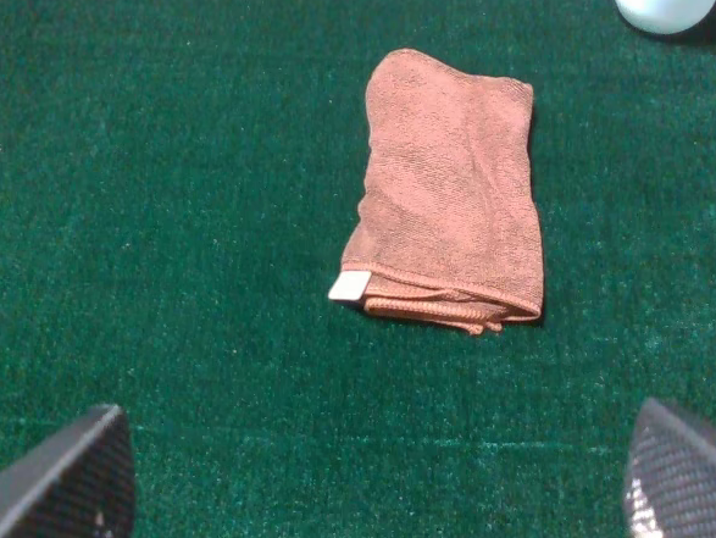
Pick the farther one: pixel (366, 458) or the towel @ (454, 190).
The towel @ (454, 190)
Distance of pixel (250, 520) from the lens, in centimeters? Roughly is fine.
36 centimeters
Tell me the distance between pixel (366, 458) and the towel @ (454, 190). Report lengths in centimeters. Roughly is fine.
17 centimeters
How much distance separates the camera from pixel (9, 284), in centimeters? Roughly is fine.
44 centimeters
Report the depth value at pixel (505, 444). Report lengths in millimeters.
383 millimeters
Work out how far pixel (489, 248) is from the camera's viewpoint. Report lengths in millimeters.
434 millimeters
